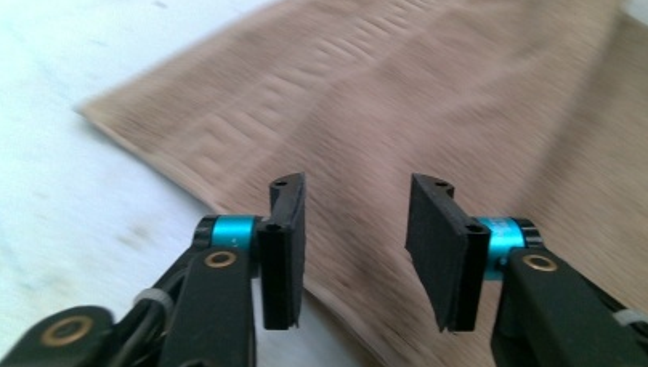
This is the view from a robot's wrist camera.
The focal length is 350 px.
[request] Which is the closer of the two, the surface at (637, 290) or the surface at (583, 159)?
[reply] the surface at (637, 290)
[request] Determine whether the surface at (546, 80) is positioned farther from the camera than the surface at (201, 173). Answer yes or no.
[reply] yes
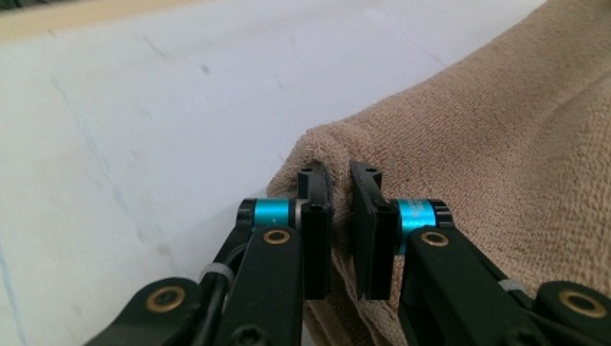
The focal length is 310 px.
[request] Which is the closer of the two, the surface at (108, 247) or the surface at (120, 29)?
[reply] the surface at (108, 247)
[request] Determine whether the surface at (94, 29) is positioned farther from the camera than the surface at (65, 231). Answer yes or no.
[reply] yes
